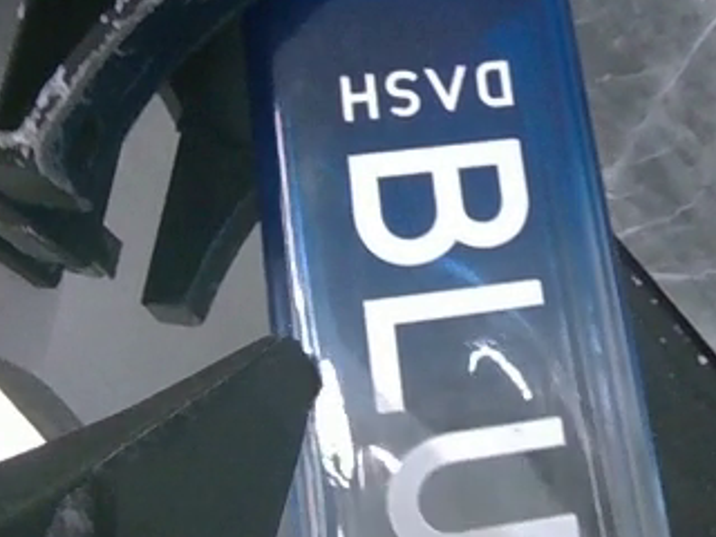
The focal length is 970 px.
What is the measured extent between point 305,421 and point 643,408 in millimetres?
54

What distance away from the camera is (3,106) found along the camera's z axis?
15.2cm

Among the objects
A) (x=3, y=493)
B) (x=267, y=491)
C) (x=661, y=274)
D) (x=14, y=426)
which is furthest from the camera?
(x=661, y=274)

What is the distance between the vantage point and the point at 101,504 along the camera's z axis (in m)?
0.095

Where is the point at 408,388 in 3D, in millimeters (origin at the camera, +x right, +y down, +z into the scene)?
(9, 19, 159)

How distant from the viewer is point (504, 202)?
0.164 metres

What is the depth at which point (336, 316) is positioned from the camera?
0.538 ft

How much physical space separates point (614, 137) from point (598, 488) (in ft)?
0.807

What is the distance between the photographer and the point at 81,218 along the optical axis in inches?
7.25

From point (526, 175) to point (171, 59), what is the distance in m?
0.063

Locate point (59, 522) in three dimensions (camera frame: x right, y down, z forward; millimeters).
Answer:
(-24, 21, 89)

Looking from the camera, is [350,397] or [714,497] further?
[714,497]

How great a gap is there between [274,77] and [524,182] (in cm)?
4.7

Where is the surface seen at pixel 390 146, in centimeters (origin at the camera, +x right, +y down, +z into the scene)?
(0.6, -2.1, 16.8)

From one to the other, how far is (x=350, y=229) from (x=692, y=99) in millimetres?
233

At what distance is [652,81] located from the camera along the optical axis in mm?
359

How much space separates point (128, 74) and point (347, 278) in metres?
0.048

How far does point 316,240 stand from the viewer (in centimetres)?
16.6

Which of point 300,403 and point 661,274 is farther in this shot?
point 661,274

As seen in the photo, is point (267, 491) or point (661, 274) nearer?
point (267, 491)

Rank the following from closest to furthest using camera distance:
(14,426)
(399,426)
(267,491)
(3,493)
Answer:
(3,493)
(267,491)
(399,426)
(14,426)

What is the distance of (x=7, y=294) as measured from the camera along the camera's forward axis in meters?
0.203

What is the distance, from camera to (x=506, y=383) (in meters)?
0.157
